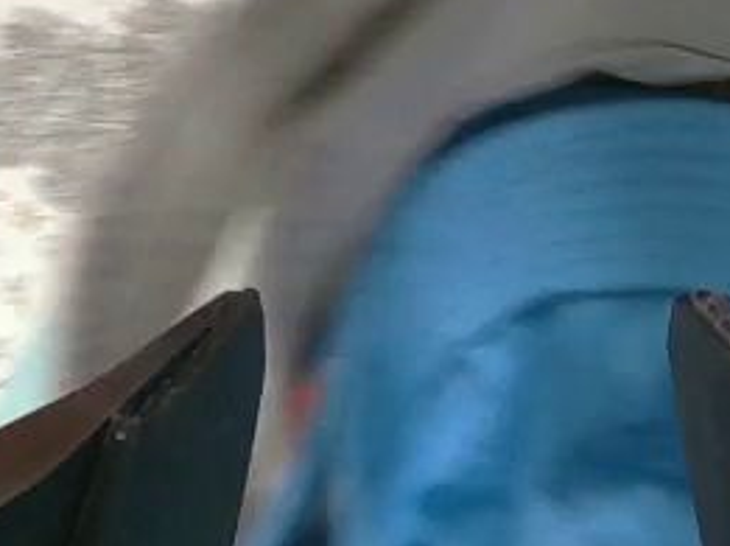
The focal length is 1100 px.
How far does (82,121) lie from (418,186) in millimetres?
167

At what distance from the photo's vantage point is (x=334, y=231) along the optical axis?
233mm

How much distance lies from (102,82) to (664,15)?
227 millimetres

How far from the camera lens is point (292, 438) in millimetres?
240

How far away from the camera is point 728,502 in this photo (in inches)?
4.54

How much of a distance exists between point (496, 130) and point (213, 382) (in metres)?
0.16

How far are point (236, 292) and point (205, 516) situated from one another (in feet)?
0.10

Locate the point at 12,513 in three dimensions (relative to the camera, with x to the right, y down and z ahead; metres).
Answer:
(-0.023, 0.016, 0.077)

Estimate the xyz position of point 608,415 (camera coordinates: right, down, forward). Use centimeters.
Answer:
(6.3, 3.6, 28.2)

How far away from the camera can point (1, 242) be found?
41.0 cm

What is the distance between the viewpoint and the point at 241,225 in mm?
222

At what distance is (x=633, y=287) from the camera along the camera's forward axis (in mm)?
272

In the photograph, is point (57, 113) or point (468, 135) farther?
point (57, 113)

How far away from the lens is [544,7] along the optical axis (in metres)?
0.21

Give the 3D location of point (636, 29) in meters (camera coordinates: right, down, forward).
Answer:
(0.058, -0.052, 0.227)

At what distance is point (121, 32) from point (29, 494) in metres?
0.32

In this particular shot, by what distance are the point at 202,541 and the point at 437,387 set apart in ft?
0.59

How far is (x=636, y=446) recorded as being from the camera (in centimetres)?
28.0

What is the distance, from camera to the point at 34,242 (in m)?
0.41
